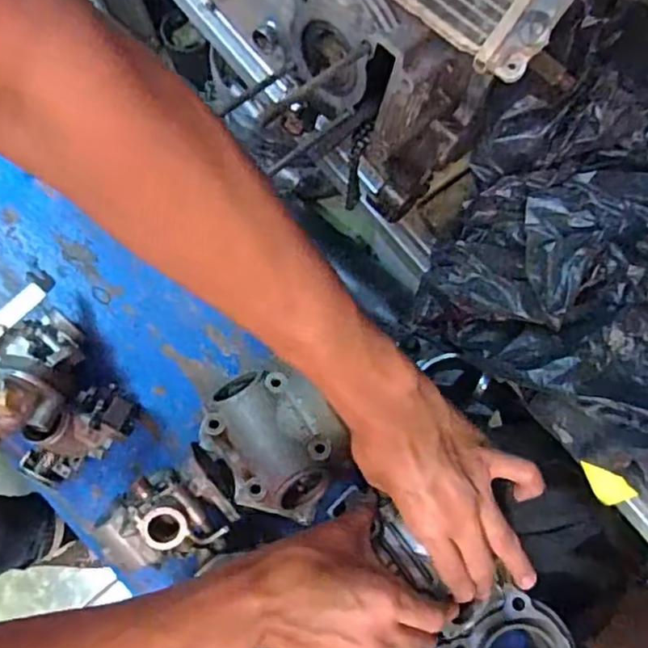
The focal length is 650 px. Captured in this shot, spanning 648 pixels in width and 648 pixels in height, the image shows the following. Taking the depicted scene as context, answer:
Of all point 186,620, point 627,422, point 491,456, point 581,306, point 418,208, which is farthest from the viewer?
point 418,208

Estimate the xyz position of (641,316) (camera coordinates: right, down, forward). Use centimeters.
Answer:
(26.9, -0.5, 54.8)

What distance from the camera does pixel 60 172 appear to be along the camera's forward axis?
0.925ft

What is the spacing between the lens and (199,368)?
2.079ft

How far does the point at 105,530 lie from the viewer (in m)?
0.529

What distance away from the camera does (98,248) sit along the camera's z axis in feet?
2.199

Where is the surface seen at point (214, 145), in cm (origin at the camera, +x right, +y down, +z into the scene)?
(-4.8, -7.7, 29.0)

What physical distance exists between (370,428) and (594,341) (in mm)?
260

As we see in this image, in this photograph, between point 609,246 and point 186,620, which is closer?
point 186,620

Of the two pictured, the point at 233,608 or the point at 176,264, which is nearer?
the point at 176,264

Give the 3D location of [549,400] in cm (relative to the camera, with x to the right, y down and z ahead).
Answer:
(19.8, 6.8, 56.1)

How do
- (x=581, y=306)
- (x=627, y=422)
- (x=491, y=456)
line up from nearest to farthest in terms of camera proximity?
(x=491, y=456), (x=627, y=422), (x=581, y=306)

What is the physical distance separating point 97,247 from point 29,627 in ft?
1.395

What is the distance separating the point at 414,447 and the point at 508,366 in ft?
0.678

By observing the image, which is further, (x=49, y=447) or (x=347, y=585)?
(x=49, y=447)

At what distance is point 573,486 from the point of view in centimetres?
83.5

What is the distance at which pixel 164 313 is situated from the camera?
653mm

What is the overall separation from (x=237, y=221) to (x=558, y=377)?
350 millimetres

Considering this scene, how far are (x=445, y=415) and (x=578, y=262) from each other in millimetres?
227

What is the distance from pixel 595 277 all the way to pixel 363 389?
0.291 metres

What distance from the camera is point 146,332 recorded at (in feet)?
2.114

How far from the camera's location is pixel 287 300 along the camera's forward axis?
32.3 centimetres

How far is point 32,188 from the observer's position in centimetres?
68.1
